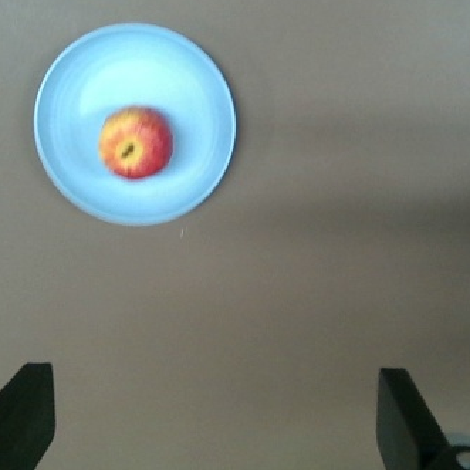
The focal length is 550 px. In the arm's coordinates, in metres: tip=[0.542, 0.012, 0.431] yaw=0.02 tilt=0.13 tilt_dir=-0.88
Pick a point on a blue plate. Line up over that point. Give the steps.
Blue plate: at (128, 64)
Where the gripper would land: (209, 177)
Offset right in the picture ≈ -0.077 m
Offset up in the picture ≈ 0.117 m
Picture right, in the arm's axes = (cos(yaw), sin(yaw)) = (cos(0.02), sin(0.02)) = (1.000, 0.020)
Picture up, in the arm's axes = (-sin(yaw), cos(yaw)) = (-0.020, 1.000)
Move = offset right * picture right + offset up * picture up = -0.077 * (1.000, 0.020) + 0.117 * (-0.020, 1.000) = (-0.079, 0.115) m
New position = tip + move = (0.542, 0.012) + (-0.079, 0.115) = (0.463, 0.127) m
Distance to move = sqrt((-0.079)^2 + 0.115^2) = 0.140 m
Lined up before moving (within 0.02 m)? 0.140 >= 0.02, so no
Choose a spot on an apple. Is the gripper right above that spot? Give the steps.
Apple: at (135, 139)
Where the gripper would land: (209, 177)
Offset right in the picture ≈ -0.067 m
Offset up in the picture ≈ 0.045 m
Picture right, in the arm's axes = (cos(yaw), sin(yaw)) = (cos(0.02), sin(0.02)) = (1.000, 0.020)
Picture up, in the arm's axes = (-sin(yaw), cos(yaw)) = (-0.020, 1.000)
Move = offset right * picture right + offset up * picture up = -0.067 * (1.000, 0.020) + 0.045 * (-0.020, 1.000) = (-0.068, 0.044) m
New position = tip + move = (0.542, 0.012) + (-0.068, 0.044) = (0.474, 0.056) m
Distance to move = sqrt((-0.068)^2 + 0.044^2) = 0.081 m
Lined up (within 0.02 m)? 0.081 >= 0.02, so no
